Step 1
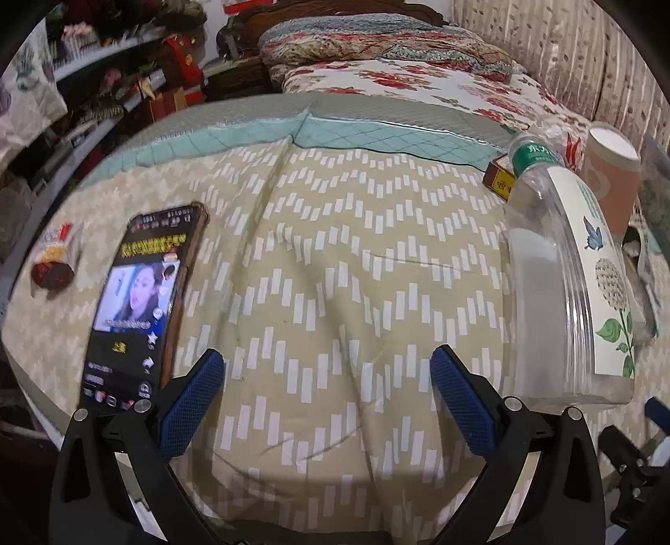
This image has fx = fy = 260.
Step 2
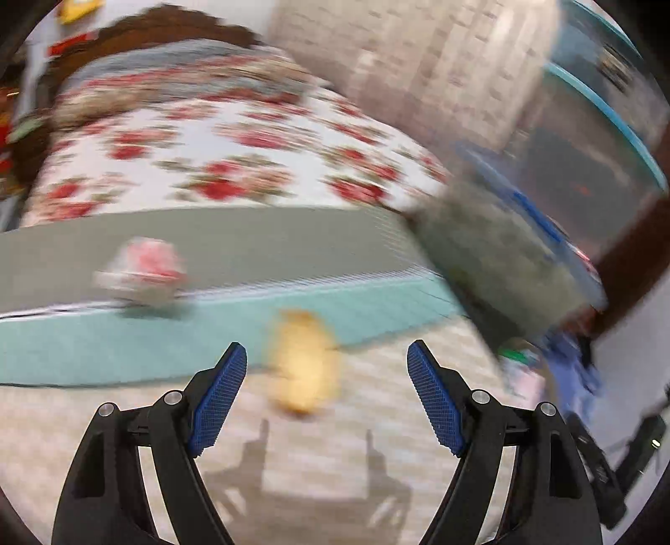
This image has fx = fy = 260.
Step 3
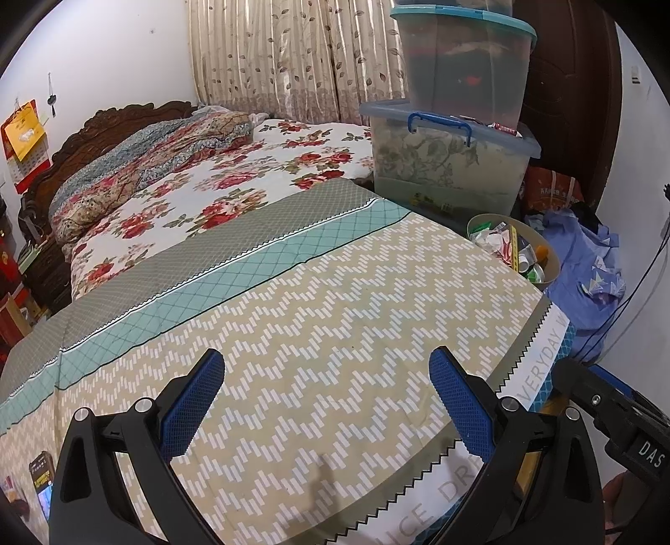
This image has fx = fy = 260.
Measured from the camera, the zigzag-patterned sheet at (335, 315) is 29.2 centimeters away.
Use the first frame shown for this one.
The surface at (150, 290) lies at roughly 13.0 centimeters from the camera.
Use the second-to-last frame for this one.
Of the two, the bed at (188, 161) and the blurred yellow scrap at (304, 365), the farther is the bed.
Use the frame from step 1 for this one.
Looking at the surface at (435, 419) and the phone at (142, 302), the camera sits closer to the surface at (435, 419).
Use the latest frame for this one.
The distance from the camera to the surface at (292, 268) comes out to 36.2 centimeters.
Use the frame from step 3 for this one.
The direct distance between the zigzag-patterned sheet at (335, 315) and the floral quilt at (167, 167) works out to 133.9 centimeters.
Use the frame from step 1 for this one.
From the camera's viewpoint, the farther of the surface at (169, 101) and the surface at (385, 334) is the surface at (169, 101).
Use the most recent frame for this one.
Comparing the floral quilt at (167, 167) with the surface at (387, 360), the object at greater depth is the floral quilt at (167, 167).
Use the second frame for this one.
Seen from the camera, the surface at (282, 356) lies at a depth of 21.0 centimeters.
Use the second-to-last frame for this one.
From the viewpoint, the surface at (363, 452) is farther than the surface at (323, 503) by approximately 3.9 centimeters.
